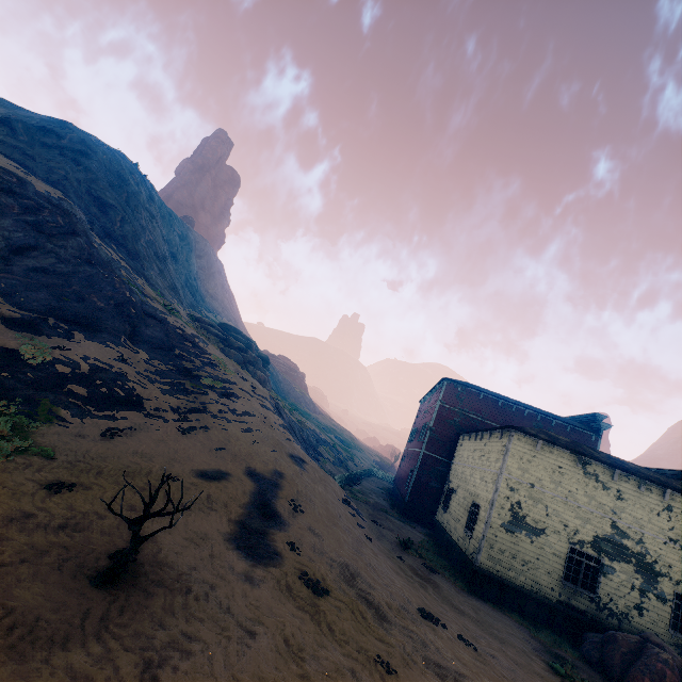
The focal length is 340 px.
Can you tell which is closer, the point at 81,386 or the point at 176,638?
the point at 176,638

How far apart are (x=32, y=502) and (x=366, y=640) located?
7.77 m

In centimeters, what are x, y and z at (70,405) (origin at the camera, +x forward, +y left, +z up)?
(1230, 975, -233)

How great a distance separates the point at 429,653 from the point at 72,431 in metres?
12.4

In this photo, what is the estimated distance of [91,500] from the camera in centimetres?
833

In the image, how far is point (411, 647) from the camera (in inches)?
312

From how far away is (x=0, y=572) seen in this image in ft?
16.9

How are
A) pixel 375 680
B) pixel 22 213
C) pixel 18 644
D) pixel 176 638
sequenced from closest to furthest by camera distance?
pixel 18 644, pixel 176 638, pixel 375 680, pixel 22 213

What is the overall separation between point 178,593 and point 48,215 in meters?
23.0

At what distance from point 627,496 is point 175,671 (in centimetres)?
1786

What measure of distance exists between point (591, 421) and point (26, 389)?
35.3 m

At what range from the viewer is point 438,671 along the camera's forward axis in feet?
24.5

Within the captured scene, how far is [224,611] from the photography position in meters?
6.45

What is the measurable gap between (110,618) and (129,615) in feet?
0.91

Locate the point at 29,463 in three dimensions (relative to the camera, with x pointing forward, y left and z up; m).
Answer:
(8.90, 8.13, -3.18)

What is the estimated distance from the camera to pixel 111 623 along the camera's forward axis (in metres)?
5.07

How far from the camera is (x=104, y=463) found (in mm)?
10445

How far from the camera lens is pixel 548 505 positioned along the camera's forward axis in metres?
14.9

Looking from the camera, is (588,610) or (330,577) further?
(588,610)

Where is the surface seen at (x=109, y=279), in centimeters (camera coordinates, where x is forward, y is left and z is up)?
(2095, 1424, 377)

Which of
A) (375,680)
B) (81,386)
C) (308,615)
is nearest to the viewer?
(375,680)

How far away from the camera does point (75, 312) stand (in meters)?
17.5

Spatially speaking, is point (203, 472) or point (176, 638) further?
point (203, 472)
